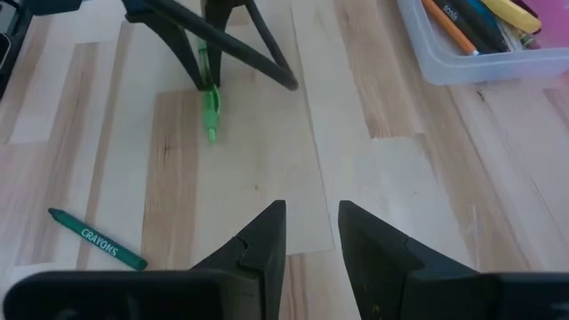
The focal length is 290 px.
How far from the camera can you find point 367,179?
0.21 meters

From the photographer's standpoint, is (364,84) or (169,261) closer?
(169,261)

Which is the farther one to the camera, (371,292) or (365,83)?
(365,83)

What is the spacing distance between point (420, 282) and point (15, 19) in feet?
1.43

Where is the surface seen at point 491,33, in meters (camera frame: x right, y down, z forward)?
(0.179, -0.113, 0.249)

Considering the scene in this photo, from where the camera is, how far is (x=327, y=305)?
180mm

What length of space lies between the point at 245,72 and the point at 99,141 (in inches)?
5.40

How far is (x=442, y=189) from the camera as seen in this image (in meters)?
0.21

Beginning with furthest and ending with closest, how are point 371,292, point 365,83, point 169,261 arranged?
1. point 365,83
2. point 169,261
3. point 371,292

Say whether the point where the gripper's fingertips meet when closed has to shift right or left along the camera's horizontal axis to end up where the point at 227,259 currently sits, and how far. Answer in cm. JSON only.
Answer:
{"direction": "left", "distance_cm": 2.3}

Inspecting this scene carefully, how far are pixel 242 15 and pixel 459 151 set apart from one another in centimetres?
24.0

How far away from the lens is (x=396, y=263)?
62 mm

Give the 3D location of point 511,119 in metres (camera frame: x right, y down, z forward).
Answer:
(0.184, -0.035, 0.232)

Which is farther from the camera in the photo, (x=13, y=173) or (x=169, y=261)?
(x=13, y=173)

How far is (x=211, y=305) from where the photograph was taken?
0.04 m

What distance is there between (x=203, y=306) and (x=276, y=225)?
47mm

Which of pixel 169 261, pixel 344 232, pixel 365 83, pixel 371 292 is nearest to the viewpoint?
pixel 371 292

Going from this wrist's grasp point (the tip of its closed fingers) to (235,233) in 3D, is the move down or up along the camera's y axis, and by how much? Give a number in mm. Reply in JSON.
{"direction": "down", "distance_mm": 31}

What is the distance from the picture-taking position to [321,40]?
27.6 centimetres

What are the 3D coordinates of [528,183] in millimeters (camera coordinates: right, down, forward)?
(178, 15, 209)

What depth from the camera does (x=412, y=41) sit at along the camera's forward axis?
25.7 centimetres

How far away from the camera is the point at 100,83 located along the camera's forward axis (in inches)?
10.40

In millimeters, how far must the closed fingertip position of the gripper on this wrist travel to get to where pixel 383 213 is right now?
113

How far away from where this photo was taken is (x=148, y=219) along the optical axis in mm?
208

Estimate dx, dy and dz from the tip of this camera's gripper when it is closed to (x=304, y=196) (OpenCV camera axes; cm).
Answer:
(0.3, 0.6, 10.2)

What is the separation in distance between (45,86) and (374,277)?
0.33 m
